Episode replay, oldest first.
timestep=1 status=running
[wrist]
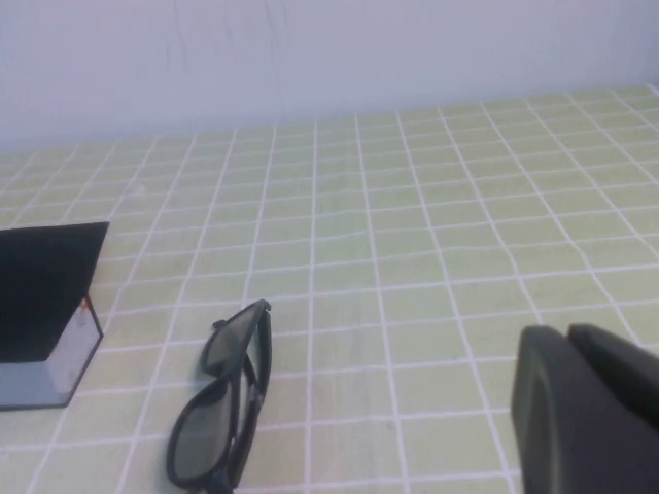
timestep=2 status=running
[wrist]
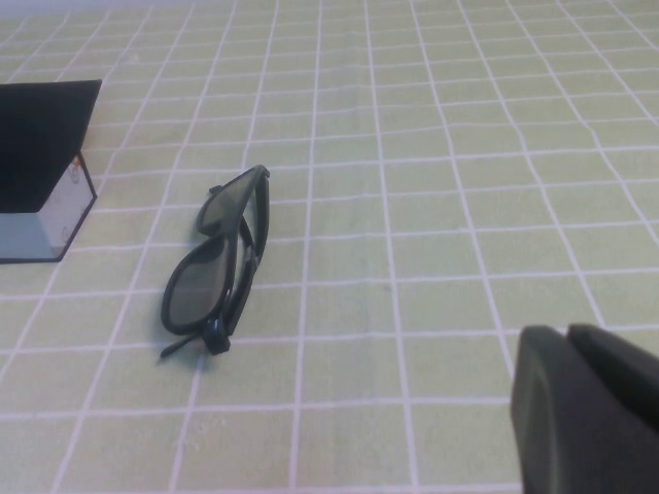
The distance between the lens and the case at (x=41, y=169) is 37.3 centimeters.
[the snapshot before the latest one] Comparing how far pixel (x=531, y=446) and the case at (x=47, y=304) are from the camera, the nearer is pixel (x=531, y=446).
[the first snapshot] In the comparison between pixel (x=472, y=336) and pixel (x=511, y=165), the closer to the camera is pixel (x=472, y=336).
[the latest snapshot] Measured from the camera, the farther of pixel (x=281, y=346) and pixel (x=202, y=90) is pixel (x=202, y=90).
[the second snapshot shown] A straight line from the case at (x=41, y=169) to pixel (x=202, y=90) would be 19.5 centimeters long.
